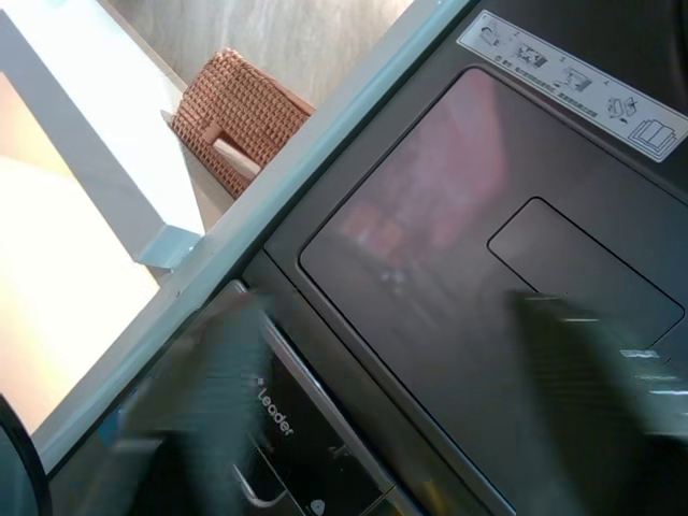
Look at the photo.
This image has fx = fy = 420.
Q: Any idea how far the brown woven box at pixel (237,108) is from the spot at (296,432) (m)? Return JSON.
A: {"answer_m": 0.338}
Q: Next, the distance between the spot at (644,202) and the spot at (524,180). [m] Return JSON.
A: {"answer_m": 0.060}
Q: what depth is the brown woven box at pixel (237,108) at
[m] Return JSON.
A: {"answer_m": 0.449}
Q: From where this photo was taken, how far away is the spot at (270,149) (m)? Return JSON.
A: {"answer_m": 0.437}
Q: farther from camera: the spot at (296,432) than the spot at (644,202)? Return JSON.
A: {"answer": true}
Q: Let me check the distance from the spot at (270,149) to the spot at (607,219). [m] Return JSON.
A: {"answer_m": 0.318}
